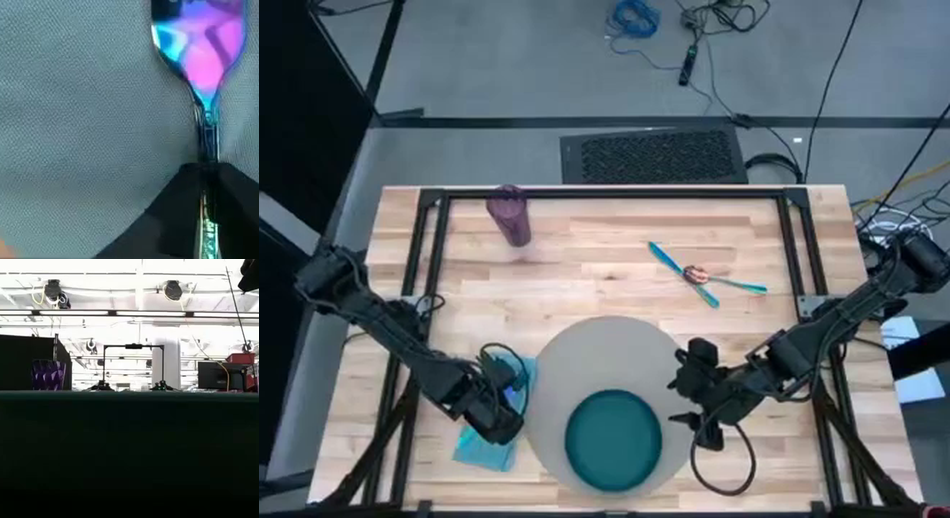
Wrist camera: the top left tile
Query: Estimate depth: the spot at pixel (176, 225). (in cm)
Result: Roughly 6.6cm from the viewpoint.
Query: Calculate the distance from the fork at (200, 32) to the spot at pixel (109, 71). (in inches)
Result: Just about 1.0in.
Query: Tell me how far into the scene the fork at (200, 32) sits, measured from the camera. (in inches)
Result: Its depth is about 3.8in.
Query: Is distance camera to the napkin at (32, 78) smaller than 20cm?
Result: Yes
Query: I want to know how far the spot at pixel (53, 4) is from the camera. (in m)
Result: It's about 0.097m away.
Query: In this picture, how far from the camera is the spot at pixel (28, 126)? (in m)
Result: Its depth is about 0.107m.
